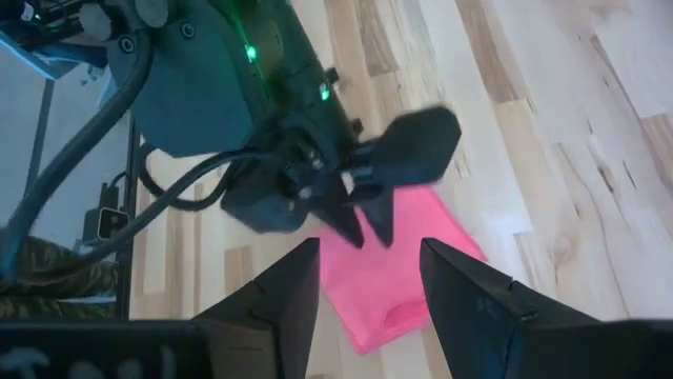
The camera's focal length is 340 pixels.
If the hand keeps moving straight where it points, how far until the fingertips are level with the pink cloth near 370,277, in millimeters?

In the gripper's forward direction, the gap from the tips to the pink cloth near 370,277 measures 214 mm.

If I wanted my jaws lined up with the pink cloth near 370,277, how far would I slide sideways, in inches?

The lateral move that lines the hand up with the pink cloth near 370,277 is 1.0 in right.

